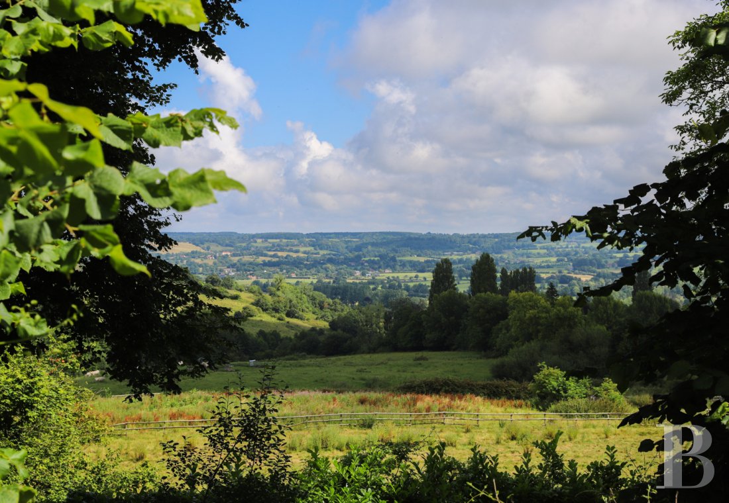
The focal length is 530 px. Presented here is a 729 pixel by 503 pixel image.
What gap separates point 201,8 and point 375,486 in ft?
21.3

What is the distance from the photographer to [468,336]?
7269 cm

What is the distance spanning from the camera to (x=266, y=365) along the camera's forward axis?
9.73 m

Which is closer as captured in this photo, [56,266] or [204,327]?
[56,266]

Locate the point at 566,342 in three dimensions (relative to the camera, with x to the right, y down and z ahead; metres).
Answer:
(19.27, 8.67, 50.34)

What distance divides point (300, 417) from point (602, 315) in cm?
4528

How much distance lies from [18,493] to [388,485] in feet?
18.9

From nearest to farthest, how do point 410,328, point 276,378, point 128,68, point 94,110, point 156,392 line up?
point 94,110 < point 128,68 < point 156,392 < point 276,378 < point 410,328

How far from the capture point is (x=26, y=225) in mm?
1286

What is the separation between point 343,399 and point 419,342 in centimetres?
4924

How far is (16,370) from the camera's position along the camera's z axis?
33.3ft

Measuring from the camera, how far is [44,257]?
1.94m

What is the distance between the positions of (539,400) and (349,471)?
27.9m

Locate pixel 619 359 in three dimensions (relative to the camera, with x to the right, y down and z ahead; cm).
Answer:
(162, 69, 335)

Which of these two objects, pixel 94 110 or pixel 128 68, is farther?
pixel 128 68

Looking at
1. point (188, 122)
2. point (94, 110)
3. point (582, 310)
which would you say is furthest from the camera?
point (582, 310)

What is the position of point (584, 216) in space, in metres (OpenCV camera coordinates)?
(1.81, -0.29, 4.34)

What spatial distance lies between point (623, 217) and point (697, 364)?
1355 mm

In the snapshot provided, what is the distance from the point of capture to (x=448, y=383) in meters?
37.9

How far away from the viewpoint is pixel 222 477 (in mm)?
8594

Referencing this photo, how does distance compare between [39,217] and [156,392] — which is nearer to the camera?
[39,217]

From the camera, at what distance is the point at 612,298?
220 ft

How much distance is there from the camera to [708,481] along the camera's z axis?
3570 mm
